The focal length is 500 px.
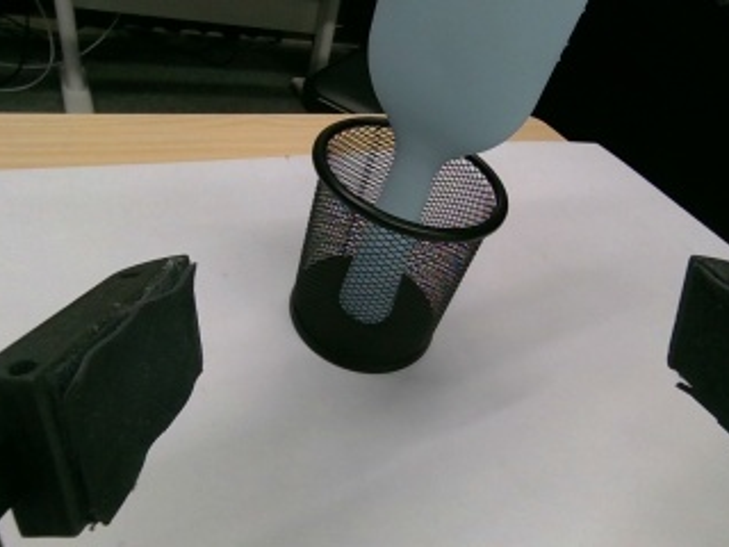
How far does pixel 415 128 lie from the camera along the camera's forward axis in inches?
7.75

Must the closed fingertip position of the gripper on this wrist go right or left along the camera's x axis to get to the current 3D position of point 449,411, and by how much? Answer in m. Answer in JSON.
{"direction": "right", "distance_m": 0.025}

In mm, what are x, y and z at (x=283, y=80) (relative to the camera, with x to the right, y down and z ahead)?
(-298, -718, 1868)

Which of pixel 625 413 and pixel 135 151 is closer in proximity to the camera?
pixel 625 413

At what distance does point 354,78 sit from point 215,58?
41.18 inches

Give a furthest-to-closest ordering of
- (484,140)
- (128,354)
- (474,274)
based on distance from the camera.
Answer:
1. (474,274)
2. (484,140)
3. (128,354)

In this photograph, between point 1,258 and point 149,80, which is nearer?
point 1,258

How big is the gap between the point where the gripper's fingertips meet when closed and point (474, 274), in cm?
22.9

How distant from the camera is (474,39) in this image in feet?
0.549

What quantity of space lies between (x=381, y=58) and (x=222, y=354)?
0.152 meters

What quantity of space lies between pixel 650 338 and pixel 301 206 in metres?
0.260

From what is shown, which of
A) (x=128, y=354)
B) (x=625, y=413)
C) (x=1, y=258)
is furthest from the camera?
(x=625, y=413)

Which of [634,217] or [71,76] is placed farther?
[71,76]

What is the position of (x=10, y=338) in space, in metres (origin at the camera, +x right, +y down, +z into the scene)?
(-0.152, 0.028, 0.224)

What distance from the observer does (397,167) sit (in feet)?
0.711

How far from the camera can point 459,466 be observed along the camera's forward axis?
0.229 m

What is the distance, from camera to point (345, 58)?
1.112m

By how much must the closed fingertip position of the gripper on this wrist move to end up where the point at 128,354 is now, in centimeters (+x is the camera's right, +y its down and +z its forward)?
(-5.1, 0.4, -4.2)

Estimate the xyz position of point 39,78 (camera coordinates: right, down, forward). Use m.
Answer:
(-0.929, -0.561, 1.488)

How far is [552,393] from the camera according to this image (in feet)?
0.904

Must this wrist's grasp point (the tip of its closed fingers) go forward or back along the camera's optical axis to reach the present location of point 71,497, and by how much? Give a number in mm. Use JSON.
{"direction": "back", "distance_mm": 49}

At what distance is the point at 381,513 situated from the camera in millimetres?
206

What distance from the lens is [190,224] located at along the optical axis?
0.303 metres

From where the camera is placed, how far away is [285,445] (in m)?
0.218

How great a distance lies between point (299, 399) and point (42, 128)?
0.937ft

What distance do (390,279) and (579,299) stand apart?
0.642 feet

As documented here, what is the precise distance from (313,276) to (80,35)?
1.853 m
